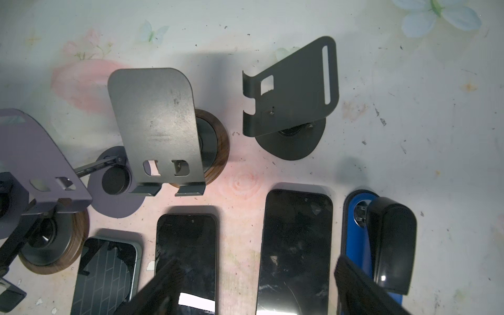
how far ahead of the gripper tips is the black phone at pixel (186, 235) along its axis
8.6 cm.

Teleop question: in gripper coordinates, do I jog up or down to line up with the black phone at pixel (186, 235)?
Down.

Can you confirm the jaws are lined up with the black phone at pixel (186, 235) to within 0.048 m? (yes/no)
No.

